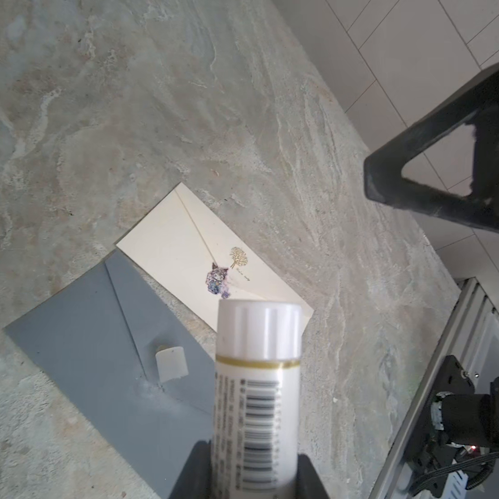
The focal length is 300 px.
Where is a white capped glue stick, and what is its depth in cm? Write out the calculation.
Location: (258, 372)
Edge pixels: (213, 418), (298, 420)
Apparent size = sqrt((298 - 213)**2 + (420 - 418)**2) = 85 px
True size ~ 2.3 cm
Depth = focal length * true size / apparent size = 300 * 2.3 / 85 = 8.1 cm
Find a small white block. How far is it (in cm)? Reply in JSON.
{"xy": [171, 366], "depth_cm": 27.2}
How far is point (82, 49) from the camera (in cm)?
34.0
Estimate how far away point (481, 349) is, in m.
0.558
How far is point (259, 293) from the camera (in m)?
0.357
